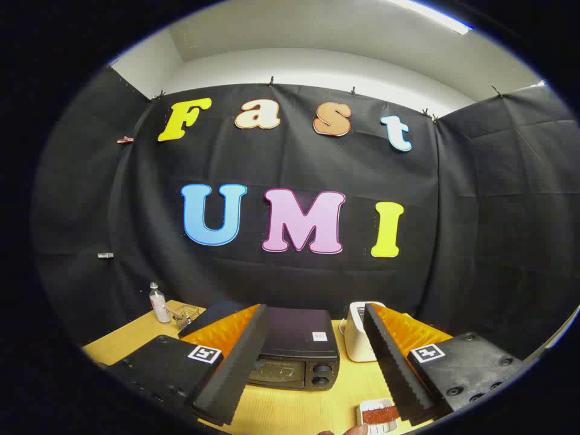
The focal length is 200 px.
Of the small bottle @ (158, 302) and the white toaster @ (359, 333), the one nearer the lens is the white toaster.
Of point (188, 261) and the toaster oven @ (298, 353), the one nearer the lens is the toaster oven @ (298, 353).
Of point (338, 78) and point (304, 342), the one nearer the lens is point (304, 342).
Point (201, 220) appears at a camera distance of 84.6 centimeters.
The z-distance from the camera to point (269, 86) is 92.2 centimeters.
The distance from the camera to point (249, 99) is 91.2 centimeters.
